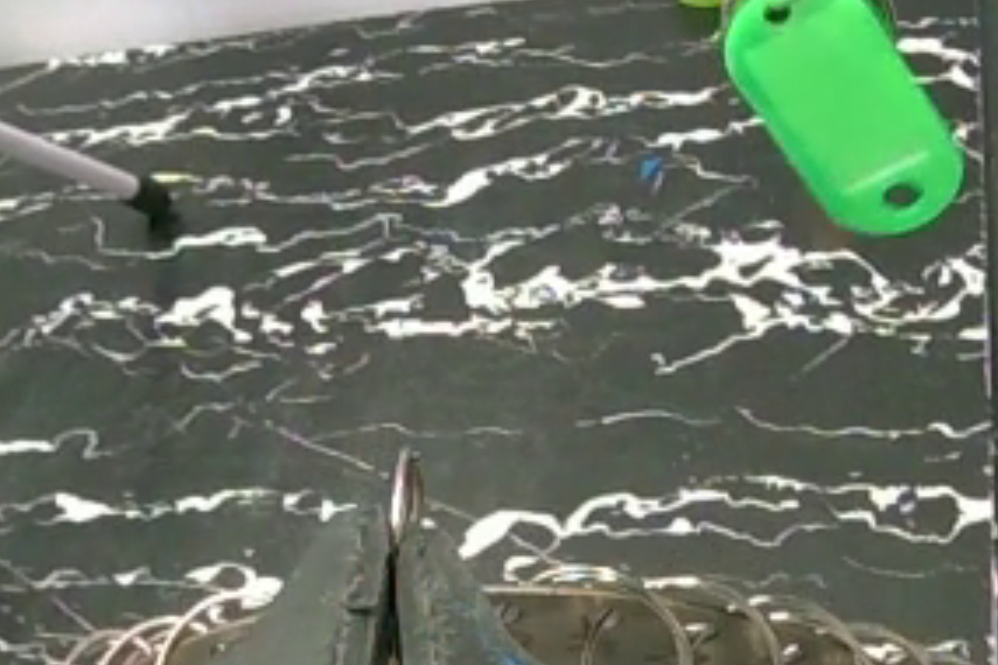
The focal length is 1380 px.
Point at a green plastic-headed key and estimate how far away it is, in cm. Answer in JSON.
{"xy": [845, 96], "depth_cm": 20.5}
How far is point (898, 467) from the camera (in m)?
0.47
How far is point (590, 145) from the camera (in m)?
0.67
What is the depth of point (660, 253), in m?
0.59
